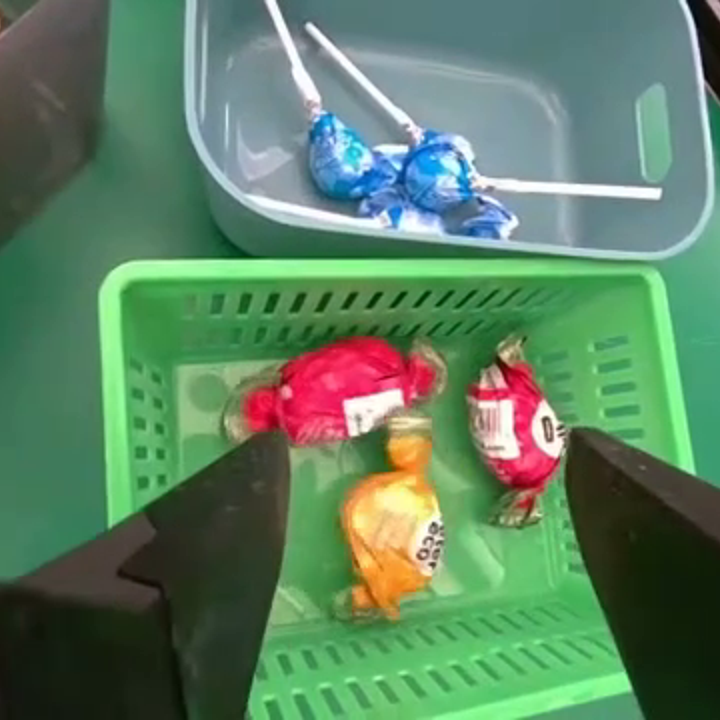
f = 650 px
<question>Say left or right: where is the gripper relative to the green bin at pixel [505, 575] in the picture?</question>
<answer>left</answer>
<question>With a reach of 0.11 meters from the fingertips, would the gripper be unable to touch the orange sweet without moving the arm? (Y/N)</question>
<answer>N</answer>
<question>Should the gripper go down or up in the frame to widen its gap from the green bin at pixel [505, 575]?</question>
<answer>up</answer>
